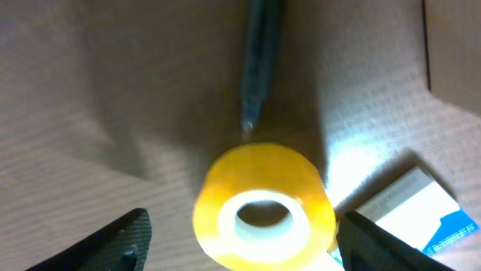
tip-to-yellow tape roll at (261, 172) offset ... right by 0.7 centimeters / up by 2.5 centimeters / back by 0.2 centimeters
